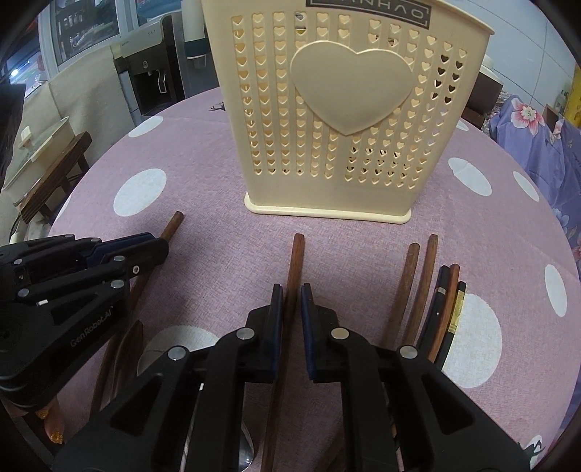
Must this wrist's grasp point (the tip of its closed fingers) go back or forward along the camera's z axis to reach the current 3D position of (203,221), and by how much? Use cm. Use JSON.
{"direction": "forward", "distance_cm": 3.4}

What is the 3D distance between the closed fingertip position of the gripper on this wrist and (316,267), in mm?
24

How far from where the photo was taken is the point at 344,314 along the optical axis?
12.1 cm

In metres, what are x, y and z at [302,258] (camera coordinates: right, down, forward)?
(0.007, 0.015, 0.141)

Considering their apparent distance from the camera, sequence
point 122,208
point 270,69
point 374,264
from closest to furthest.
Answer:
point 270,69 → point 374,264 → point 122,208

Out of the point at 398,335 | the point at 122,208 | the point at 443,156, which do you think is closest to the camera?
the point at 398,335

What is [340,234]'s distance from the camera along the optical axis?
154 millimetres

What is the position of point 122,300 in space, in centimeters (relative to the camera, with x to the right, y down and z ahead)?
(-7.5, 2.9, 7.5)

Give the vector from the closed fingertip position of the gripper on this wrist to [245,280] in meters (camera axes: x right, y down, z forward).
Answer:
(-0.030, -0.008, 0.006)

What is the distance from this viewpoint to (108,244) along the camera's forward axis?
0.351ft

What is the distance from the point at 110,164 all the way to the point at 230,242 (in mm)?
251

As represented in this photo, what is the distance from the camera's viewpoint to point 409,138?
102mm

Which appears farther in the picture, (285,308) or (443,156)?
(443,156)

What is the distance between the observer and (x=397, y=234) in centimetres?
15.4

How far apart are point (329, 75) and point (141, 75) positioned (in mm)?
953

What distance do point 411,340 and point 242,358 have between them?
0.318 ft

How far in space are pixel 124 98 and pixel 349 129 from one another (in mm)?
1042

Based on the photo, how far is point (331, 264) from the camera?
14.1 cm

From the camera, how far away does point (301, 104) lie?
9.5cm

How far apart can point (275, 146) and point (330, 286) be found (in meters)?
0.089

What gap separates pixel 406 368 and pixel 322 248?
0.329ft

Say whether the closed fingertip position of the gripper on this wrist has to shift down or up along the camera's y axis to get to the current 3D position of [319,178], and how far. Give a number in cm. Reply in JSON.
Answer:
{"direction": "up", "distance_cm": 7.1}

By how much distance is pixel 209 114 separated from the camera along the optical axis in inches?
11.14

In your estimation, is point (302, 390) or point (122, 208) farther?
point (122, 208)

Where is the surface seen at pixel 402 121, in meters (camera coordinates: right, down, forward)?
(0.057, -0.058, 0.094)

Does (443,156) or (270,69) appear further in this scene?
(443,156)

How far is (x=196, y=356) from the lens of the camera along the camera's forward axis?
6.6cm
